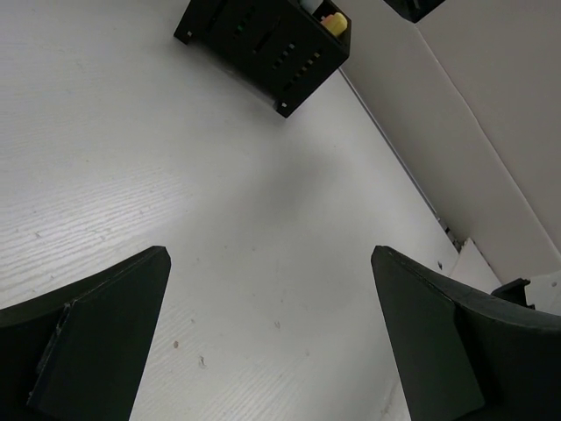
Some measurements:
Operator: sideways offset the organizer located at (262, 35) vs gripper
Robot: Left 1.8 cm.
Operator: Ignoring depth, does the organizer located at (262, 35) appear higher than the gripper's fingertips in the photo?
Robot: Yes.
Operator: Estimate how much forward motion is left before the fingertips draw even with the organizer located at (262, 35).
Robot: 35.6 cm.
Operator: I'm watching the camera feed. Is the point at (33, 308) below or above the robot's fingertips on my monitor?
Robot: Below.
